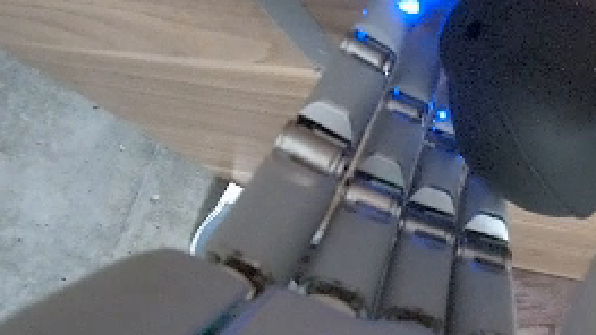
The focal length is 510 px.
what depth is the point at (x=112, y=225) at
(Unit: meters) 0.448 m
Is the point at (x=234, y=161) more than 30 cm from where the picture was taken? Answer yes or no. yes
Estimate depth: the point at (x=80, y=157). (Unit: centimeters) 42.1 cm
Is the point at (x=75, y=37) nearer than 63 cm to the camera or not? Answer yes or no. yes
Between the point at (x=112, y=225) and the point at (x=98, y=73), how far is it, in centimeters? 14.3 cm
